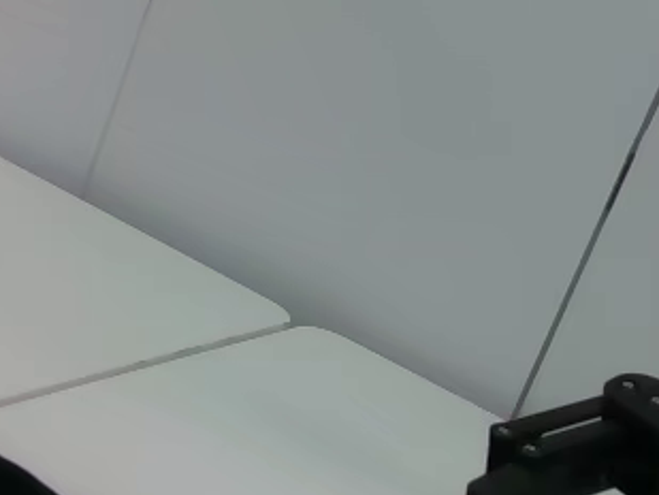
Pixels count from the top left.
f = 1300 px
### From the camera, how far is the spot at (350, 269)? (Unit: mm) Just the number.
934

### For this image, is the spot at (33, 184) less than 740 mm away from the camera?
no

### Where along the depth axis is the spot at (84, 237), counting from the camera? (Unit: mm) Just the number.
906

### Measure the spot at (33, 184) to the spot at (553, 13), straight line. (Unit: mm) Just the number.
404

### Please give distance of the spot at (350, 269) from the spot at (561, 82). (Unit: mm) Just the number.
201

